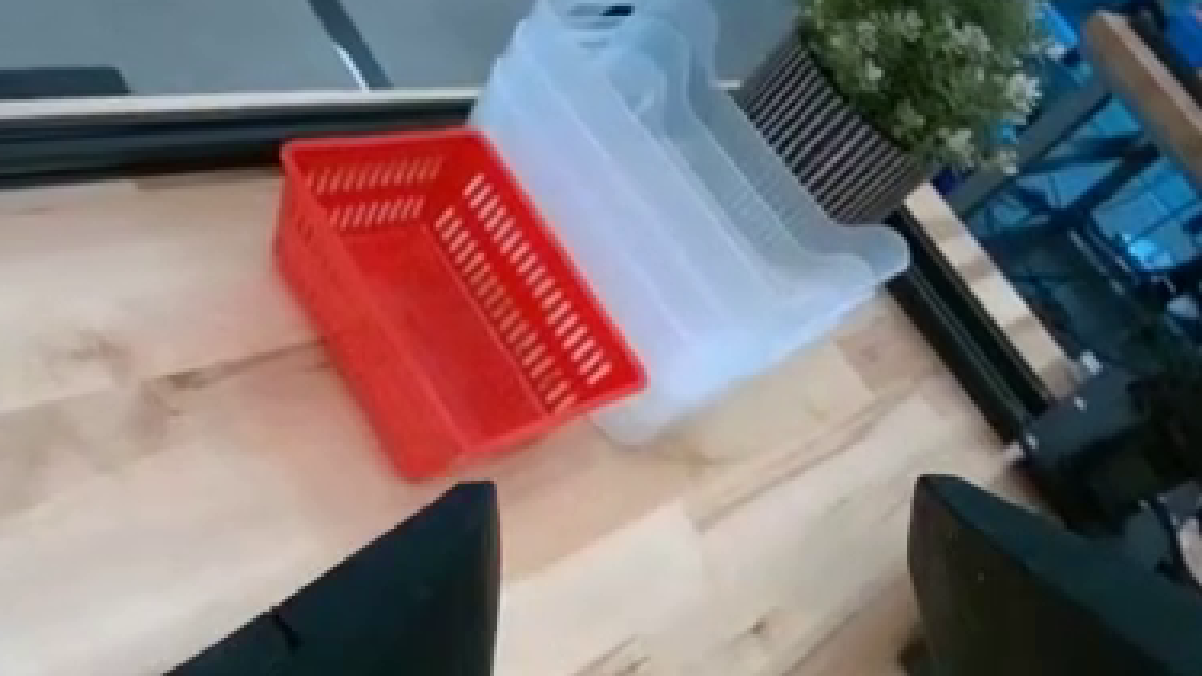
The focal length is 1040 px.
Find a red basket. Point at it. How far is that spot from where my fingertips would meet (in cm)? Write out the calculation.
Where the fingertips would meet: pixel (706, 529), depth ~ 11.0 cm
Red basket: pixel (482, 354), depth ~ 49.9 cm
Ahead = object depth - fingertip depth = 49.9 - 11.0 = 38.9 cm
Right of the fingertips ~ -7.1 cm
Down from the fingertips ~ -1.6 cm
Straight-line distance = sqrt(ahead**2 + right**2 + down**2) = sqrt(38.9**2 + (-7.1)**2 + (-1.6)**2) = 39.6 cm
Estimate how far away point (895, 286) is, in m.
0.789
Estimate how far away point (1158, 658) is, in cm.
6.6
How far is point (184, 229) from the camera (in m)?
0.445
